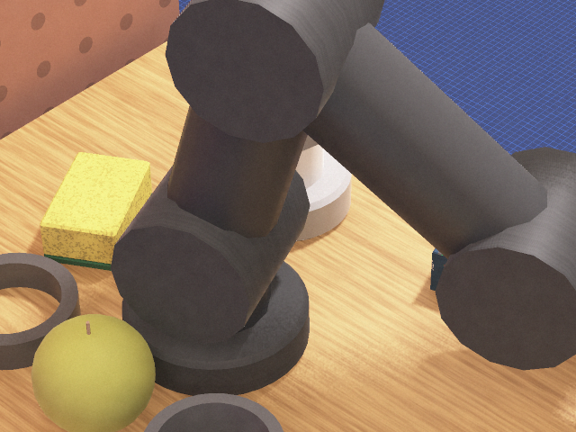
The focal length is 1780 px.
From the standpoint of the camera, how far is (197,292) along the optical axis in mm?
1185

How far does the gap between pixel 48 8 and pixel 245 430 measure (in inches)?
18.76

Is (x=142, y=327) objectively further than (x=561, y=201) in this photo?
Yes

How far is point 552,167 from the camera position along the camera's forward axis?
117.0cm

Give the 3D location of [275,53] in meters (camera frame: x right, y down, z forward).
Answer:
(-0.007, -0.095, 1.034)

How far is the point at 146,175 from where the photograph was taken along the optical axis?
4.520ft

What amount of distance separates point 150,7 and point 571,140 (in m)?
1.455

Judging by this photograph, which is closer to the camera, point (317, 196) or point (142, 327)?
point (142, 327)

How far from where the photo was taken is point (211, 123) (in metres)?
1.087

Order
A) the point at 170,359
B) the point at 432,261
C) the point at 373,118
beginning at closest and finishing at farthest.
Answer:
the point at 373,118 → the point at 170,359 → the point at 432,261

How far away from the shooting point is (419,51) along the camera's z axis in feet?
10.234

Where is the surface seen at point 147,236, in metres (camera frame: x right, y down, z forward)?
(-0.093, 0.013, 1.170)

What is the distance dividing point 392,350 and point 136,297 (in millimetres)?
193

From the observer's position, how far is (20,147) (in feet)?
4.793

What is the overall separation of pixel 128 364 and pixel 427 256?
0.285 m

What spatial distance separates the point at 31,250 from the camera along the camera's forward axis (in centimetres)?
136.1

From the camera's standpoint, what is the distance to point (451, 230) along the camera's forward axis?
112.4cm

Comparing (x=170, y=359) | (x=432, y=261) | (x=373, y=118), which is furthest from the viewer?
(x=432, y=261)

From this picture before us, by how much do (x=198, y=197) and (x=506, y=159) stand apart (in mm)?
200

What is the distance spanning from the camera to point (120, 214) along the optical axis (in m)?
1.334

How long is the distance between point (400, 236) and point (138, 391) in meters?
0.285

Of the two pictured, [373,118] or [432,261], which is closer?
[373,118]

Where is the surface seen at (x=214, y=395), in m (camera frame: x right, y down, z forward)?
(-0.048, 0.119, 1.173)
